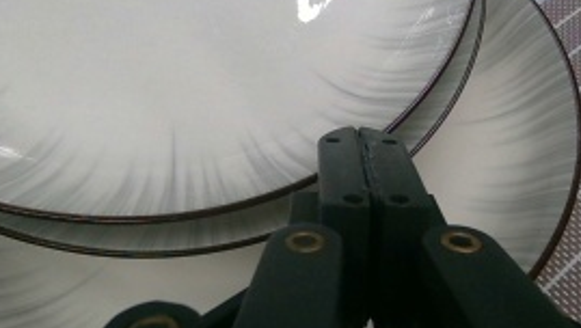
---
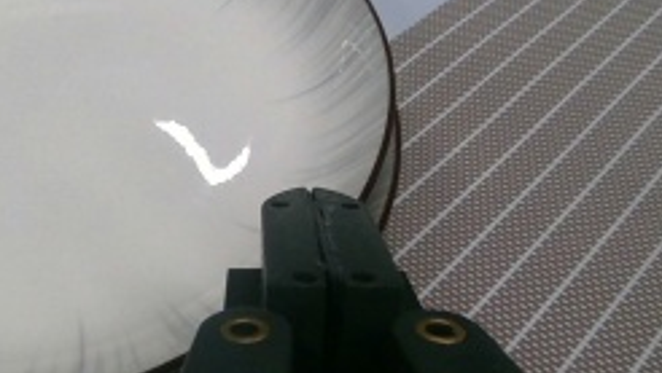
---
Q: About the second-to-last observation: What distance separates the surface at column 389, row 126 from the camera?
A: 5.6 inches.
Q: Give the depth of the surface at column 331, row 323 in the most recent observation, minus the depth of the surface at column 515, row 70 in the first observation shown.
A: -3.0 inches.
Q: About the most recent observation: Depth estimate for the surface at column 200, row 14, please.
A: 7.7 inches.
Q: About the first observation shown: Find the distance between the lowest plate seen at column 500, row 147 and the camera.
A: 5.7 inches.
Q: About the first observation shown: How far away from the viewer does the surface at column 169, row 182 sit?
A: 5.6 inches.
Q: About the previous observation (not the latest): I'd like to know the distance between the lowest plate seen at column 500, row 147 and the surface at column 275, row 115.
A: 2.9 inches.
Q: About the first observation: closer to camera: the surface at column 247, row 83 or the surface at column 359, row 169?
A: The surface at column 359, row 169.
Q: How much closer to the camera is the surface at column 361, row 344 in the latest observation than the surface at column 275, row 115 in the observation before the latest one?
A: 3.3 inches.
